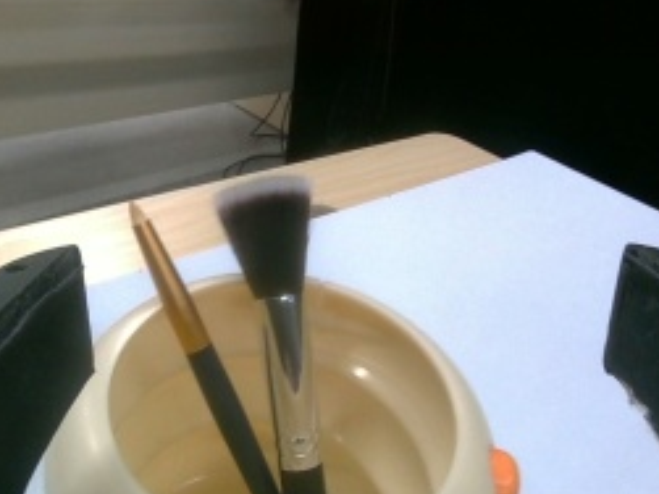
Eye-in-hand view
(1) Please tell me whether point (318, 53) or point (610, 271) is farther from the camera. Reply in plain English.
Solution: Probably point (318, 53).
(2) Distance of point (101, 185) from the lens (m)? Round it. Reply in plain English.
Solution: Close to 1.67 m.
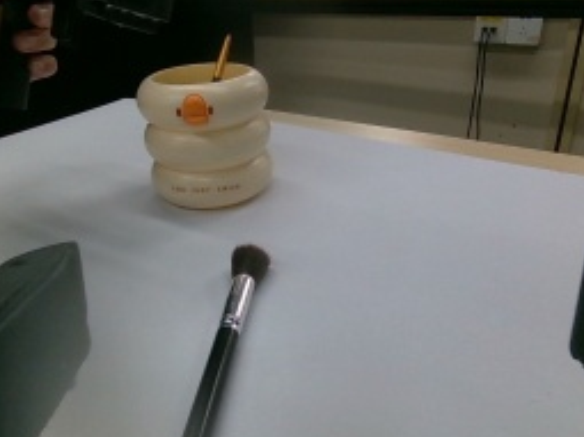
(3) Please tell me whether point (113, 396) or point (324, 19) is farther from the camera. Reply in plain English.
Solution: Probably point (324, 19).
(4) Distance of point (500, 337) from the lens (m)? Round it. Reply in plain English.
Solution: Close to 0.25 m.
